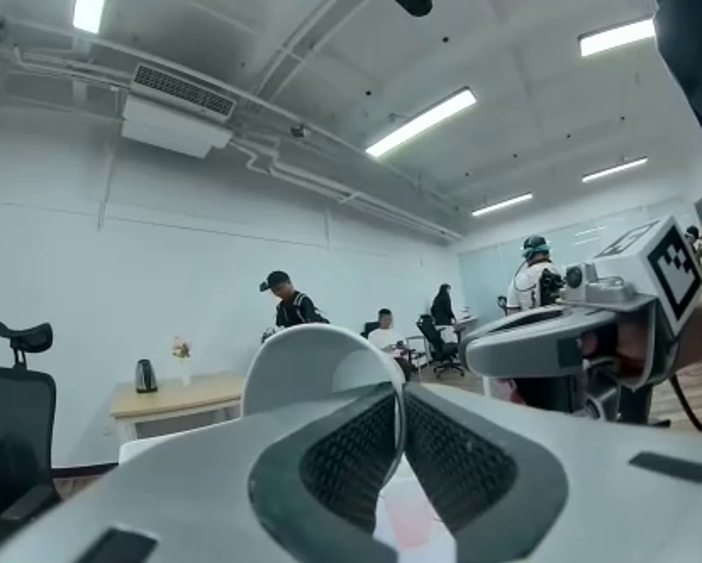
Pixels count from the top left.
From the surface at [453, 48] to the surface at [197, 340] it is 3.83 meters.
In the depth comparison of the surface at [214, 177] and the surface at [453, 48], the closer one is the surface at [453, 48].
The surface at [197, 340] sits 2.37 meters from the camera.
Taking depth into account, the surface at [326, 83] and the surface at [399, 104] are 0.90 meters apart.
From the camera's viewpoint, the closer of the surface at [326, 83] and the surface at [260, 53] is the surface at [260, 53].
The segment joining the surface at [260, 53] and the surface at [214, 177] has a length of 1.35 meters.
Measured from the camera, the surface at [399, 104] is 2.59 meters away.
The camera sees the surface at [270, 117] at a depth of 2.43 meters.
